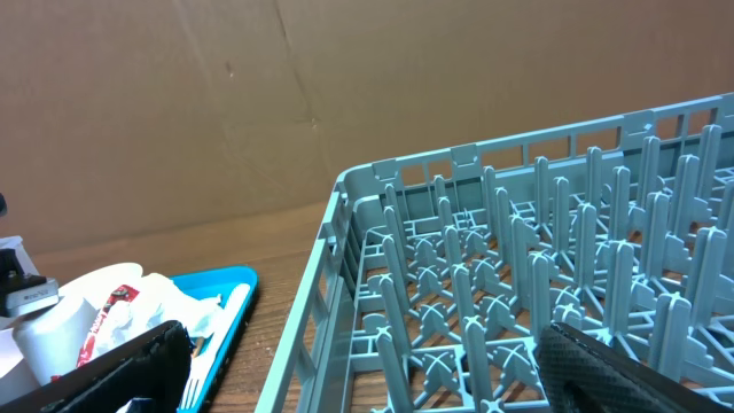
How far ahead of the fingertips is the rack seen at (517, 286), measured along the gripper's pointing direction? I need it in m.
0.195 metres
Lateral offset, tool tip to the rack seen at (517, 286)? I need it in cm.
right 13.3 centimetres
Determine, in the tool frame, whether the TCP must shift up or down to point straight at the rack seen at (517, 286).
down
